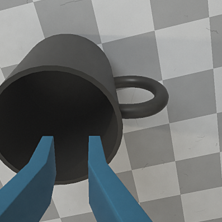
depth of the mug at pixel (64, 106):
25 cm
the spot at (108, 12)/the spot at (118, 183) closer to camera:
The spot at (118, 183)
distance between the mug at pixel (64, 106) and the spot at (118, 183):
17 cm
